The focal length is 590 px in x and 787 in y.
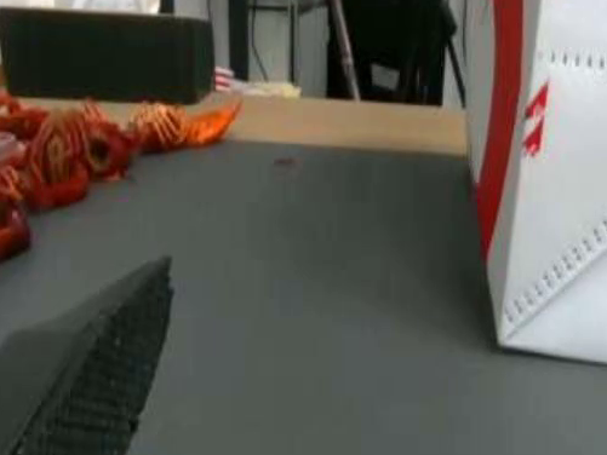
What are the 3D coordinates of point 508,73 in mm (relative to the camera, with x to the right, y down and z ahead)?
(91, -51, 252)

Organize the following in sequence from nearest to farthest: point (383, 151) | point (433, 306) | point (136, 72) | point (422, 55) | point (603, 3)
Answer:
1. point (603, 3)
2. point (433, 306)
3. point (383, 151)
4. point (136, 72)
5. point (422, 55)

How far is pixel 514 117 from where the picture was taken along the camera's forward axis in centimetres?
23.8

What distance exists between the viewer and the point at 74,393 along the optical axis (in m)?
0.09

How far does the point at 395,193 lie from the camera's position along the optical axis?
441mm

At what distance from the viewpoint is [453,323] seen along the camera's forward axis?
270mm

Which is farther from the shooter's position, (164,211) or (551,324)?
(164,211)

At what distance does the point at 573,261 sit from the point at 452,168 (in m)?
0.28

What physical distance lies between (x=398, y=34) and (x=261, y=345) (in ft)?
8.34

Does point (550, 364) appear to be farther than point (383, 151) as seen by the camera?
No

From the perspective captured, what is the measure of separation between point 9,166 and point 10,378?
322 millimetres

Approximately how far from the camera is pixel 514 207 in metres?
0.23

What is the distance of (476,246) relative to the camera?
350 millimetres

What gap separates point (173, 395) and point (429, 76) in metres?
2.21

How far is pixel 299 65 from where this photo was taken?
2169 mm

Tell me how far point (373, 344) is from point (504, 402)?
0.06 meters

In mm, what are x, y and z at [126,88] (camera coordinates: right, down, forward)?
(-212, -126, 743)

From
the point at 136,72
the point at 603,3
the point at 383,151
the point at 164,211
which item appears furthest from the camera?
the point at 136,72

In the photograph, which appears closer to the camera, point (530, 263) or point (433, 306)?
point (530, 263)

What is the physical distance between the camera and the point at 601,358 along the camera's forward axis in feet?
0.77

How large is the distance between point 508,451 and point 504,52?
0.14 meters

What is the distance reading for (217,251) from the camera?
351mm

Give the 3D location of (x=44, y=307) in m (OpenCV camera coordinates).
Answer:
(-0.123, 0.029, 0.293)
